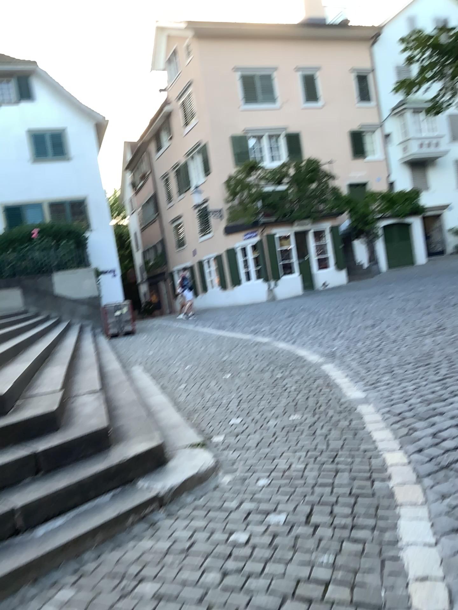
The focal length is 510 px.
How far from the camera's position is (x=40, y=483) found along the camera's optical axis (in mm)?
2891

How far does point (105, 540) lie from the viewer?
8.54 feet

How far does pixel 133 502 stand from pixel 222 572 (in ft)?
2.61

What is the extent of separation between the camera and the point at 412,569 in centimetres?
208

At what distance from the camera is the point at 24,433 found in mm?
3361

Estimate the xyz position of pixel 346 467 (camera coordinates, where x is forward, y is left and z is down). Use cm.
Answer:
(318, -74, 105)

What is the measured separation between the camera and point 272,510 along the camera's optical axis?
2725mm

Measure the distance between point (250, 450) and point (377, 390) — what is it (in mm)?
1621

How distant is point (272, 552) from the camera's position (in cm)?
231

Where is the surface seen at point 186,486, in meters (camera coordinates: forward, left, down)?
(3.11, 0.26, 1.15)

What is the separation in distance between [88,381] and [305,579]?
11.0ft

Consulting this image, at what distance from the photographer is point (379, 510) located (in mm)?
2604

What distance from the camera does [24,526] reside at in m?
2.64

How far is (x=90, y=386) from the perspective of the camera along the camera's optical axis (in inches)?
190

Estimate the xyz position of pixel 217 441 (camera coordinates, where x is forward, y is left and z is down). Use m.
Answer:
(3.95, 0.08, 1.10)

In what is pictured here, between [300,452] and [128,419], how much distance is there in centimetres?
148
